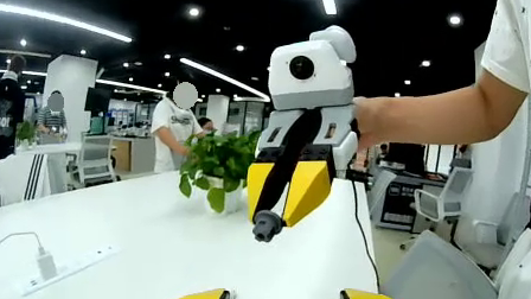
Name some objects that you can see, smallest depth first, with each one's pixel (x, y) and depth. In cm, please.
1. green potted plant: [217, 165], 80.7 cm
2. white office chair: [445, 205], 199.7 cm
3. white office chair: [94, 166], 255.8 cm

